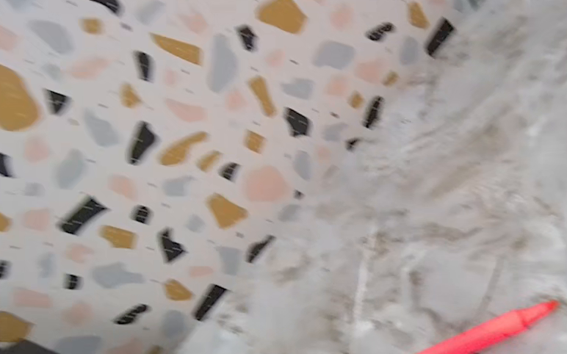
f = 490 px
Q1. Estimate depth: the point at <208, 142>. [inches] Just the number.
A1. 27.3

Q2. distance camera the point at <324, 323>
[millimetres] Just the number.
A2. 472

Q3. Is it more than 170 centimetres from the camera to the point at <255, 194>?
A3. No.

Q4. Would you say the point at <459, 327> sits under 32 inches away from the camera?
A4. Yes.

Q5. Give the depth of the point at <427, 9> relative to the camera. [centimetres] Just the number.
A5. 74.0

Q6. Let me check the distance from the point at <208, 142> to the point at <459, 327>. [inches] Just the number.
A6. 17.1

